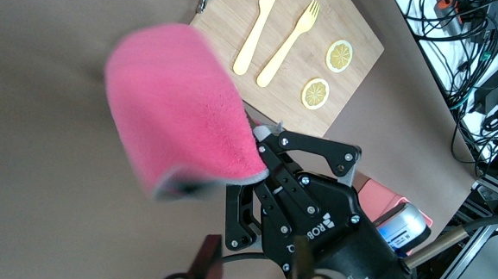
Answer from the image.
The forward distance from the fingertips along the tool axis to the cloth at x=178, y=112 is 7.9 cm.
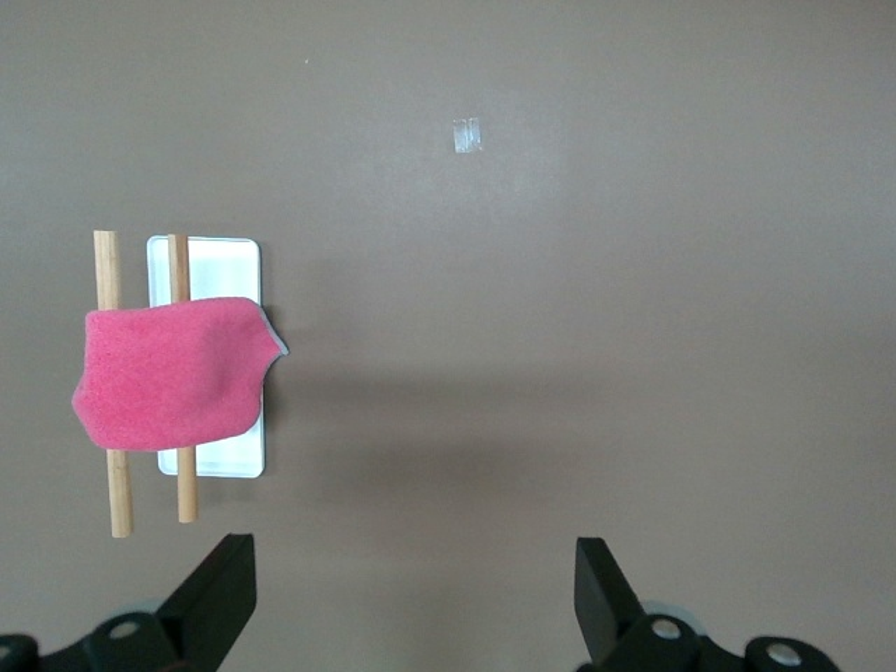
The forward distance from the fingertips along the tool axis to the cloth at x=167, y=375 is 25.1 cm.
